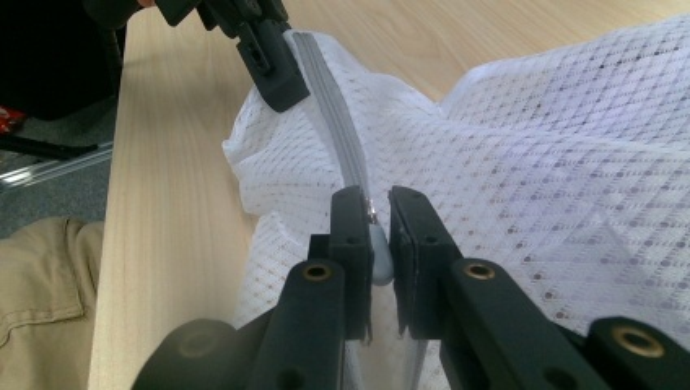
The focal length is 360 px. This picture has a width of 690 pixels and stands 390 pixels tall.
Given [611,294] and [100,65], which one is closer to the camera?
[611,294]

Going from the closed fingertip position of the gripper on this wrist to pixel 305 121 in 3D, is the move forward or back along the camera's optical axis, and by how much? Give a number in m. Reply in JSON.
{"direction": "forward", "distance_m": 0.064}

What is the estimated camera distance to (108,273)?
192 millimetres

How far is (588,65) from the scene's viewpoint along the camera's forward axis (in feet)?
0.618

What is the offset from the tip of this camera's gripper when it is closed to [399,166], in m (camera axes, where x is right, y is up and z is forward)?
(0.021, 0.022, 0.081)

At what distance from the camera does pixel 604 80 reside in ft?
0.600

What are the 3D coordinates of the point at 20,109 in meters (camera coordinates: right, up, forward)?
(-0.919, 0.241, 0.996)

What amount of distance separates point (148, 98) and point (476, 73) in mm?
250

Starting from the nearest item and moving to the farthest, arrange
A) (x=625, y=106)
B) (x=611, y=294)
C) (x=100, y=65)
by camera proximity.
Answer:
(x=611, y=294) < (x=625, y=106) < (x=100, y=65)

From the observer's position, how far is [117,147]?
0.840ft

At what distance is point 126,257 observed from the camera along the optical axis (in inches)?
7.76

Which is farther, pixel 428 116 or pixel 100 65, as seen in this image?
pixel 100 65

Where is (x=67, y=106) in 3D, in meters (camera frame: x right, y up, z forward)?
(-0.815, 0.260, 1.032)

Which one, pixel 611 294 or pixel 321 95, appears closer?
pixel 611 294

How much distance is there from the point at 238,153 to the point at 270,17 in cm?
7.8

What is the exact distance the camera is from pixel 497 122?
20.3 cm

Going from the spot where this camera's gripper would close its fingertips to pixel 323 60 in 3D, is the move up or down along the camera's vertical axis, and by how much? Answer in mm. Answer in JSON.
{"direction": "up", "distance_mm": 73}

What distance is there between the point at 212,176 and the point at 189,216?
0.102 ft

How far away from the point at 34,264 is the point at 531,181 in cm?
32.3

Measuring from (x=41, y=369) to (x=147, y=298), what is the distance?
0.099 meters

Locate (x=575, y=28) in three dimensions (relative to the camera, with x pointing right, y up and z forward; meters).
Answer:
(0.181, 0.130, 0.275)

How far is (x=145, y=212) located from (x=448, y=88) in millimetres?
215

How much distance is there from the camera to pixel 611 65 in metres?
0.183

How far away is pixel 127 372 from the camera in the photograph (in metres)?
0.159

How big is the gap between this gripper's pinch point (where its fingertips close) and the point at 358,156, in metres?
0.033

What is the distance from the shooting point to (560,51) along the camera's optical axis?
0.653 ft

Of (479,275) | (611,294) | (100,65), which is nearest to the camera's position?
(479,275)
